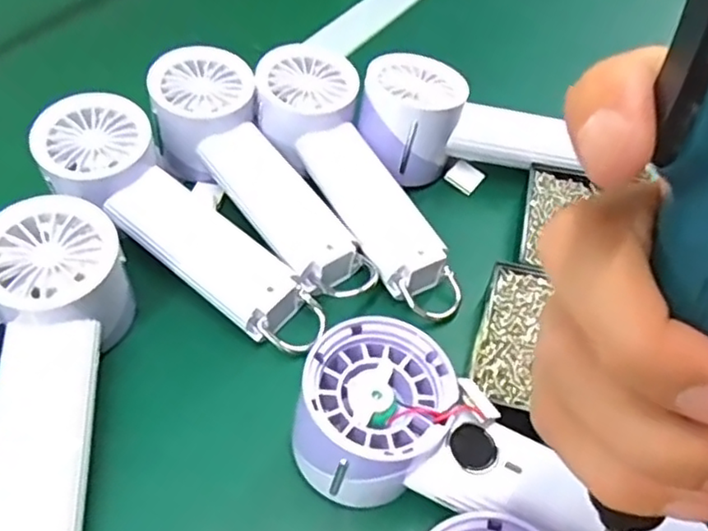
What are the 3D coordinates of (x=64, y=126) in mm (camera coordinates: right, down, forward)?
(-164, -79, 364)

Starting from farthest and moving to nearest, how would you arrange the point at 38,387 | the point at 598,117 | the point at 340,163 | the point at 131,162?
the point at 340,163 → the point at 131,162 → the point at 38,387 → the point at 598,117

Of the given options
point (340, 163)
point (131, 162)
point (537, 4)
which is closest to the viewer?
point (131, 162)

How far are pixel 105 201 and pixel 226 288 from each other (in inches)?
3.44

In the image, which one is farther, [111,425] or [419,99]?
[419,99]

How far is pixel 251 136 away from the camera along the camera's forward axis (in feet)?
1.30

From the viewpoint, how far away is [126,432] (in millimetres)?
309

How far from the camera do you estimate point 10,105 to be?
2.296 ft

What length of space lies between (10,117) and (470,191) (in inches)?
21.46

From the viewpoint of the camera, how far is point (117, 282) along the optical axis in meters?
0.32

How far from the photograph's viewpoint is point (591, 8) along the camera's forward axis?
0.67 metres

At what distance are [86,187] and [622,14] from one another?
561mm

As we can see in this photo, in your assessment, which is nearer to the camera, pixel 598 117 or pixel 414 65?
pixel 598 117

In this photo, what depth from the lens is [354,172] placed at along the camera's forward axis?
0.39m

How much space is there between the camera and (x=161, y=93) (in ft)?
1.27

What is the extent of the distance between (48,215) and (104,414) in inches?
4.01

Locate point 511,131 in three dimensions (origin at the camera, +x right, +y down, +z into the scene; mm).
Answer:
(100, -85, 411)

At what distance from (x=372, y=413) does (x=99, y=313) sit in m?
0.14

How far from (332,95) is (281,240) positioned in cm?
9.9

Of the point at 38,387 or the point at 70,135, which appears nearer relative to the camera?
the point at 38,387

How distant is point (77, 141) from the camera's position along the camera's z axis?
36.0 cm

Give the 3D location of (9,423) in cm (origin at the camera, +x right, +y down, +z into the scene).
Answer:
(-15.1, 6.9, 28.2)

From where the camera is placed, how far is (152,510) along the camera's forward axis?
29.1cm
